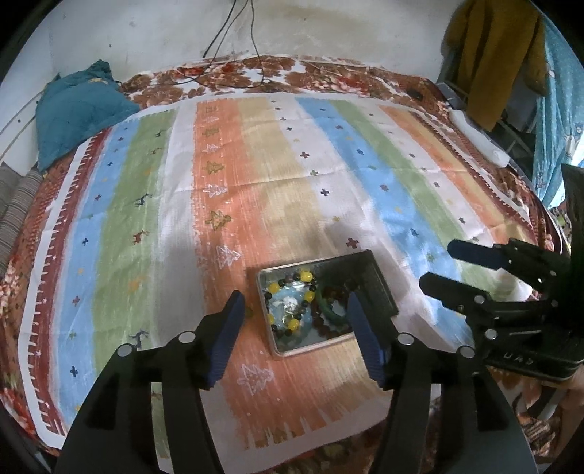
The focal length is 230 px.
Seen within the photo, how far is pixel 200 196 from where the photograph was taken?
1.156 ft

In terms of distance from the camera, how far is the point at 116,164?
379 mm

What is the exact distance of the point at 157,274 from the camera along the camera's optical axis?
0.267m

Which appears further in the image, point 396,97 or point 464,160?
point 396,97

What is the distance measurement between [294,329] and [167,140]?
1.616ft

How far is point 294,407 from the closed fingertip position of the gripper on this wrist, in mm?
163

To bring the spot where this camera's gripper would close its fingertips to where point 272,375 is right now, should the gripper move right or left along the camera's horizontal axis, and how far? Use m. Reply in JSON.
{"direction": "left", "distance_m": 0.026}

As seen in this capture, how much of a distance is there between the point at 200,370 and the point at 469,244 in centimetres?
20.8

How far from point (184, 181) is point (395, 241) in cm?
39.1

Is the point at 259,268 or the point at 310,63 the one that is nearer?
the point at 259,268

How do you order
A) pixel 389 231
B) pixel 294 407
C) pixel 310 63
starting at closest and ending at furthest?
pixel 294 407 < pixel 389 231 < pixel 310 63

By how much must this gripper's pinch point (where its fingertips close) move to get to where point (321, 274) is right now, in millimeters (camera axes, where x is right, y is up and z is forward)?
(32, -7, 145)

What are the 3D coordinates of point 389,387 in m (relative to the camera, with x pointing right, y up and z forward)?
(0.034, -0.053, 0.063)

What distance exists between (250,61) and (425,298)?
101.8 centimetres

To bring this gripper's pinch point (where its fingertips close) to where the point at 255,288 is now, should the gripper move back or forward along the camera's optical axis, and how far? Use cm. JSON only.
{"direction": "forward", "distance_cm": 15.2}

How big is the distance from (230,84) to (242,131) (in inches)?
13.85

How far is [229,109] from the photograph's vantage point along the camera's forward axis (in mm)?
536

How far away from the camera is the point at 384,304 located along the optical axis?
23.7 centimetres

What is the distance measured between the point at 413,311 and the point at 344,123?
1.730 ft

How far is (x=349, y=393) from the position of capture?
0.209m

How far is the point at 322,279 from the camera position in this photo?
11.17 inches

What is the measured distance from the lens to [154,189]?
349mm

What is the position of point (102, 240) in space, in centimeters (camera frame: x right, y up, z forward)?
(-33.0, 0.0, 27.8)

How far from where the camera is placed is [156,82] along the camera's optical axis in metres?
0.590

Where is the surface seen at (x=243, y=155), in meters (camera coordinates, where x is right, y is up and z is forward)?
(-0.108, 0.177, 0.431)

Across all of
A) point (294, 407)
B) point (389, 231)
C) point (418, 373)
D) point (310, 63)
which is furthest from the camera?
point (310, 63)
